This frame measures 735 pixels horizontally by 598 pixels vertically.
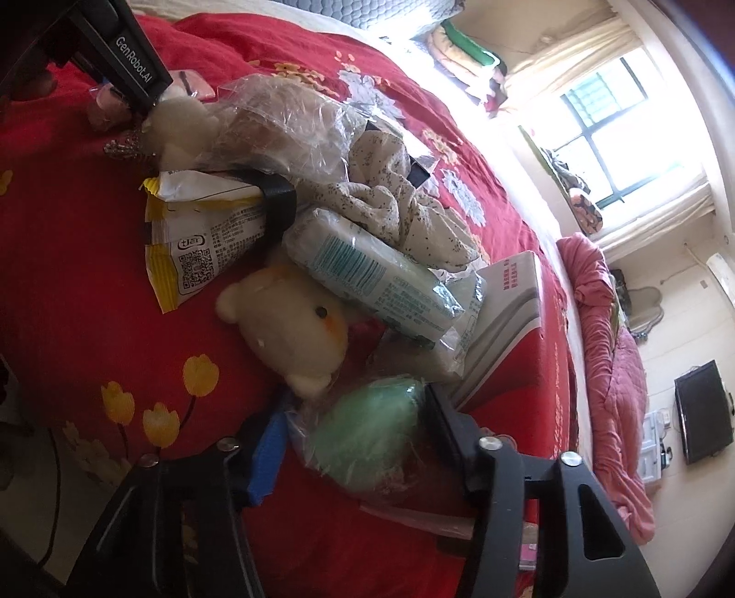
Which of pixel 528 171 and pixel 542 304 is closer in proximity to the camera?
pixel 542 304

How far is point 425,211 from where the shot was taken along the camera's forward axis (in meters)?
0.117

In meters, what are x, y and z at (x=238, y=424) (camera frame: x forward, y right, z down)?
(0.100, -0.050, 0.044)

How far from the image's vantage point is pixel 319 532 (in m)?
0.103

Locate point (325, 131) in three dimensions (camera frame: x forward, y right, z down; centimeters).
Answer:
(9.8, -1.5, -7.5)

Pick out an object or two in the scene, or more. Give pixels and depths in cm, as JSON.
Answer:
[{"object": "yellow-and-white packet", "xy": [202, 239], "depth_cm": 9.7}, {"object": "pink quilt", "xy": [602, 331], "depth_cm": 69.1}, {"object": "green-printed tissue pack", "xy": [368, 272], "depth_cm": 9.9}, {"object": "cream bear plush", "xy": [294, 327], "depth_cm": 10.4}, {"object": "speckled cloth", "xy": [395, 193], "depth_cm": 11.8}, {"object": "red-and-white box", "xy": [506, 318], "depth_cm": 14.1}]

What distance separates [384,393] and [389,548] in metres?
0.100

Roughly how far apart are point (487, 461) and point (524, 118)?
2.800 m

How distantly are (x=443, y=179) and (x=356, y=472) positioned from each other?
366 mm

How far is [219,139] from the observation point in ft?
0.293

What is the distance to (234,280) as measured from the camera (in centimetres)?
11.7

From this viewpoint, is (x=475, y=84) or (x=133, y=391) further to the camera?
(x=475, y=84)

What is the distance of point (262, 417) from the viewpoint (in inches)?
3.56

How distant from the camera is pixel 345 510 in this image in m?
0.114

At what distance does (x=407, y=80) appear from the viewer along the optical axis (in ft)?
1.495

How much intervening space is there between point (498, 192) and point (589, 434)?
24.79 inches

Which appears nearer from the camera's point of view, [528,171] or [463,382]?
[463,382]

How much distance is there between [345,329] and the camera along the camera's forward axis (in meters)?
0.117
